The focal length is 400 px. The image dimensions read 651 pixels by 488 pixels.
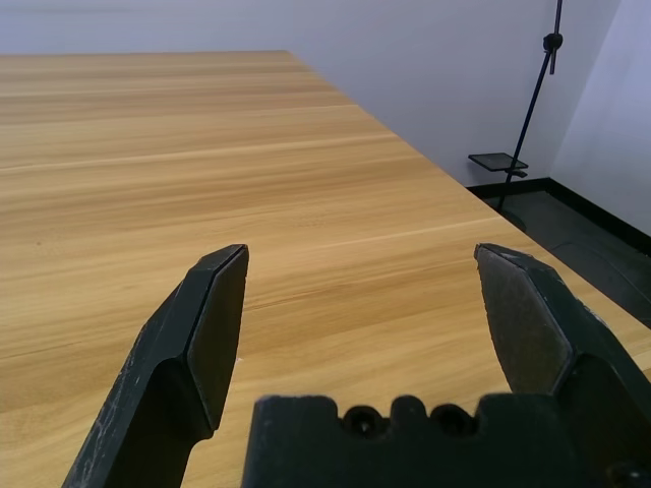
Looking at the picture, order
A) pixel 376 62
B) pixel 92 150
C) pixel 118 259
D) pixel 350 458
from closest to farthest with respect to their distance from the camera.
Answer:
pixel 350 458
pixel 118 259
pixel 92 150
pixel 376 62

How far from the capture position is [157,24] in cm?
101.4

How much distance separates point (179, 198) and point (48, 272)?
12.9 cm

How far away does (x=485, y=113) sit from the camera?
163.5cm

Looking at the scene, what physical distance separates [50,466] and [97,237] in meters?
0.185

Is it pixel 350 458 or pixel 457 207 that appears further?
pixel 457 207

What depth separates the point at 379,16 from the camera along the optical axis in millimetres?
1248

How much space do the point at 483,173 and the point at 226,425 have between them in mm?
1860

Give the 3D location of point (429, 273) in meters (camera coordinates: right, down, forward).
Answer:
(0.081, 0.024, 0.295)

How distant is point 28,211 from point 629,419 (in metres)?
0.411

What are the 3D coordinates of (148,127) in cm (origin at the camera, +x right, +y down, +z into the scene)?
(-22.7, -15.1, 52.7)

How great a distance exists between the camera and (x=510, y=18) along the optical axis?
4.665 ft

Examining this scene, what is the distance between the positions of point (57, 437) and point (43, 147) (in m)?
0.394

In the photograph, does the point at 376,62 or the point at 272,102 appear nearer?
the point at 272,102

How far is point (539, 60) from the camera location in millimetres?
1572

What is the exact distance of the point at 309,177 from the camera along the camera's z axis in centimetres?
42.4

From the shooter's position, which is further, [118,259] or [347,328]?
[118,259]

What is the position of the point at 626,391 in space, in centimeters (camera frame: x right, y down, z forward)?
(5.2, 2.6, 6.7)

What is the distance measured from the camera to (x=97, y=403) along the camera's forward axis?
0.644 ft

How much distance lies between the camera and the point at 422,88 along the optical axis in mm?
1459

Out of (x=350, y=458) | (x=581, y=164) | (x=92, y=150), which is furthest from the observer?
(x=581, y=164)

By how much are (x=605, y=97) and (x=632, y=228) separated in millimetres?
577

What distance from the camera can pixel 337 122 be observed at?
0.584m
